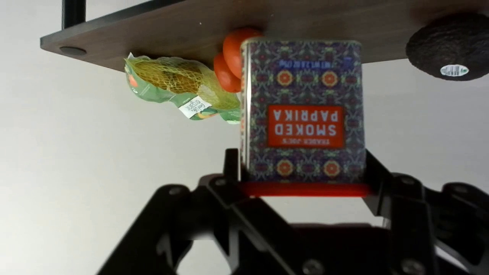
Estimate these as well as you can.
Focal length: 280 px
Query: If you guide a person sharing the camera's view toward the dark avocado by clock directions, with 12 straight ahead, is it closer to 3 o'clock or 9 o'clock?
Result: 3 o'clock
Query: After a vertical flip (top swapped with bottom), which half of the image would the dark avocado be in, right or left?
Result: right
